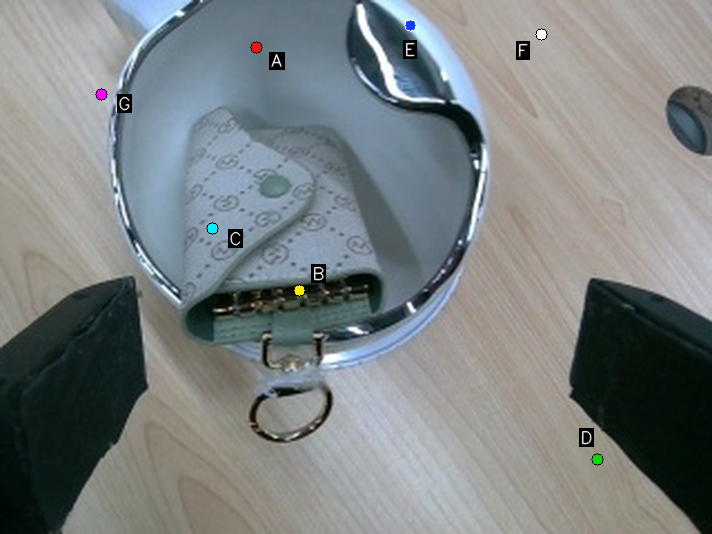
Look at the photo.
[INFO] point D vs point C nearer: point C
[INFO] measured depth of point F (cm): 32
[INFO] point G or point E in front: point E
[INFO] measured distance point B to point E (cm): 9
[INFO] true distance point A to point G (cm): 10
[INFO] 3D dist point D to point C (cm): 24
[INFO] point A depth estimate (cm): 19
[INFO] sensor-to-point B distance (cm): 15
